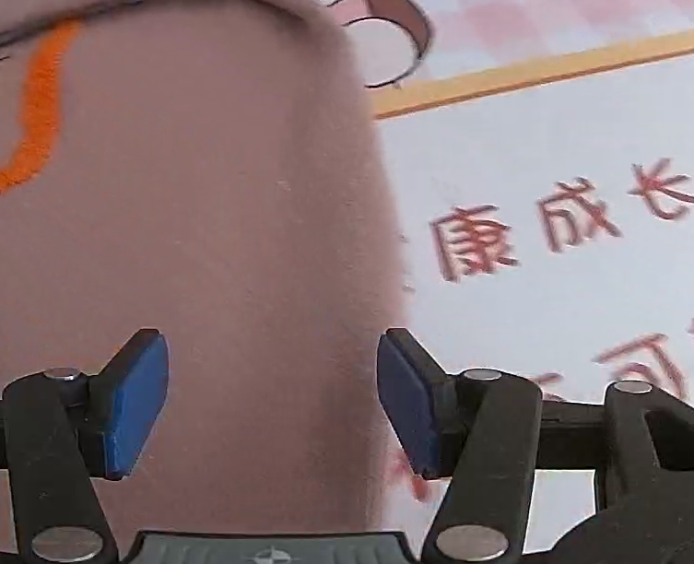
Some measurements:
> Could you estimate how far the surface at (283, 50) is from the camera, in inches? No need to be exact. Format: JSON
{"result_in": 11}
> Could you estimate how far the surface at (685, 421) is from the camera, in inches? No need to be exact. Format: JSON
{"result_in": 3}
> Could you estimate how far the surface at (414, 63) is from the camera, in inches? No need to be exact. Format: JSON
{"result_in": 11}
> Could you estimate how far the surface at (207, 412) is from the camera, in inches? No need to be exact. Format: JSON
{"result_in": 7}
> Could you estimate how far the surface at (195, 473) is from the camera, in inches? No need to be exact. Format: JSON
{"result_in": 7}
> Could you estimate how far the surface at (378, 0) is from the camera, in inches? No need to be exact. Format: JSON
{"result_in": 12}
